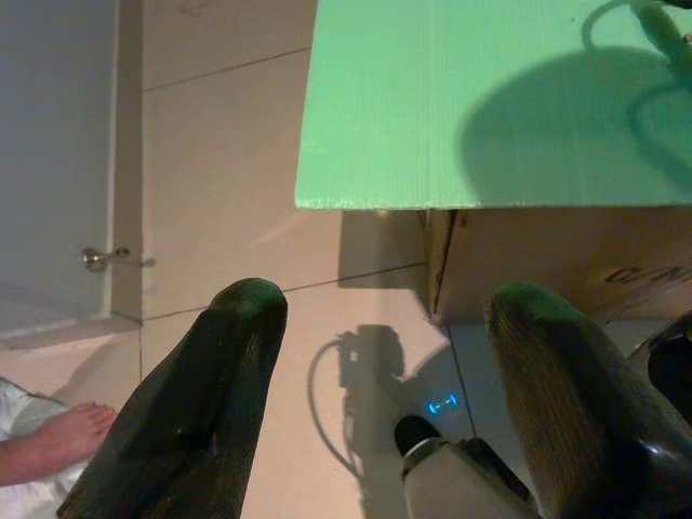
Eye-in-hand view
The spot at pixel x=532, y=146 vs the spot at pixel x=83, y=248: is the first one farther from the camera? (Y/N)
N
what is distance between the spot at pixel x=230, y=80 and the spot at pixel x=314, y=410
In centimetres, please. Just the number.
67.6
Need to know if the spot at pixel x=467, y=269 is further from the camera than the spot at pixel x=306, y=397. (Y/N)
N
